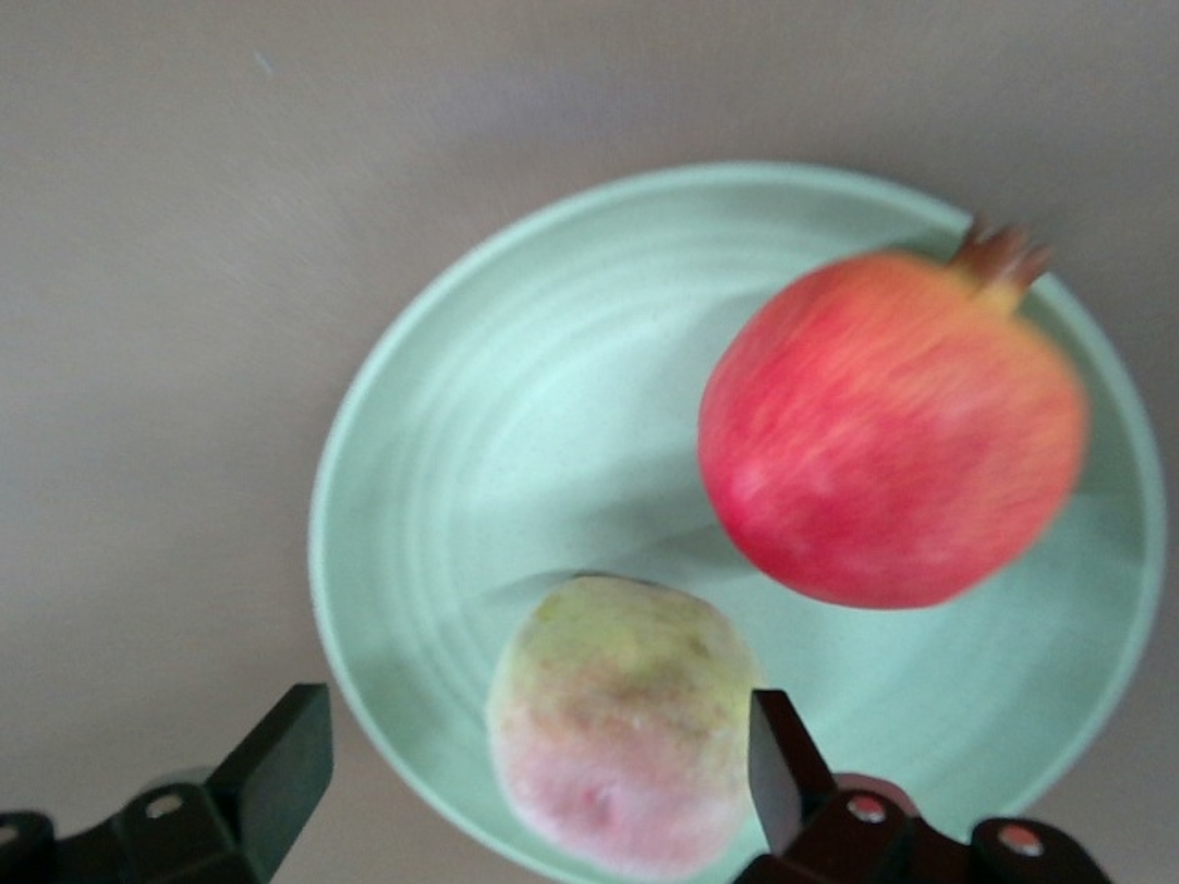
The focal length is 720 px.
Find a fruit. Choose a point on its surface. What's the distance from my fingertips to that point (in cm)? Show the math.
Where the fingertips would meet: pixel (547, 704), depth: about 16.4 cm
Fruit: pixel (894, 424), depth: about 13.1 cm
Forward = object depth - fingertip depth = 13.1 - 16.4 = -3.3 cm
Right of the fingertips: about 6.6 cm
Down from the fingertips: about -6.4 cm
Distance = sqrt(forward^2 + right^2 + down^2) = sqrt((-3.3)^2 + 6.6^2 + (-6.4)^2) = 9.8 cm
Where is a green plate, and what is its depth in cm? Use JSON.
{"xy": [509, 452], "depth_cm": 21.3}
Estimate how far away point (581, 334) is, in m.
0.20
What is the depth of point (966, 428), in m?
0.13
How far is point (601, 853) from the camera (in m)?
0.17
